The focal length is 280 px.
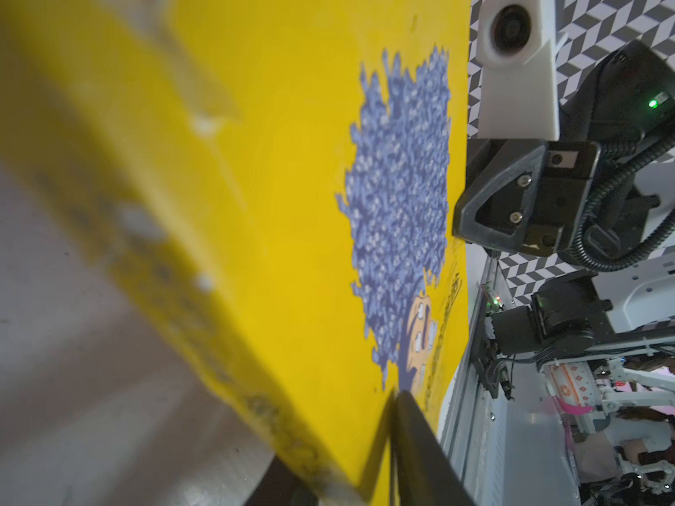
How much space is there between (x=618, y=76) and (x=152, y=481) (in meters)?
0.335

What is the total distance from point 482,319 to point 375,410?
1.325 feet

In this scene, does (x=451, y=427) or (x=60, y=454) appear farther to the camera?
(x=451, y=427)

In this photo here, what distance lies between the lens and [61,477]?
0.077 m

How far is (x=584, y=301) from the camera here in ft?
1.074

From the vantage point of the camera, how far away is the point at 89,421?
0.086 metres

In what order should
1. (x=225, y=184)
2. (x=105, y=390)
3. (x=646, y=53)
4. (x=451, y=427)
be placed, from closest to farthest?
(x=225, y=184) < (x=105, y=390) < (x=646, y=53) < (x=451, y=427)

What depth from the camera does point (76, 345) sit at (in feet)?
0.295

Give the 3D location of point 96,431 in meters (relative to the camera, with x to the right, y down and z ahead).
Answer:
(-0.077, 0.053, 0.087)

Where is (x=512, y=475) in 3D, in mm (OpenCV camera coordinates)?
(225, 270, 364)

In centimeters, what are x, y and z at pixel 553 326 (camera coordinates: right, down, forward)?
(25.7, 8.2, 34.4)

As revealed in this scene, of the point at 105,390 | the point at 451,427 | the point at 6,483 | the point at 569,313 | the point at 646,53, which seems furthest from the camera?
the point at 569,313

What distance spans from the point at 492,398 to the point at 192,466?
417 mm

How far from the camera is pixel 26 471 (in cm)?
7.3

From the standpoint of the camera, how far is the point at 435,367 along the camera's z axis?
13.9cm

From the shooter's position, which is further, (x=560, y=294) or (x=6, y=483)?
(x=560, y=294)

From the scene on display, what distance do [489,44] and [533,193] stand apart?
87 mm

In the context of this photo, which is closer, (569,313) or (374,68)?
(374,68)

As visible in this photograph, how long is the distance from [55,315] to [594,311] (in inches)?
17.33

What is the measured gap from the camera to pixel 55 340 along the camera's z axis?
8.7cm

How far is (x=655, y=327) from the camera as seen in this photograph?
297mm

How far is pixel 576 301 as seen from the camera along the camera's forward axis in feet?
1.101

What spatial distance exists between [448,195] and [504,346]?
1.093 feet
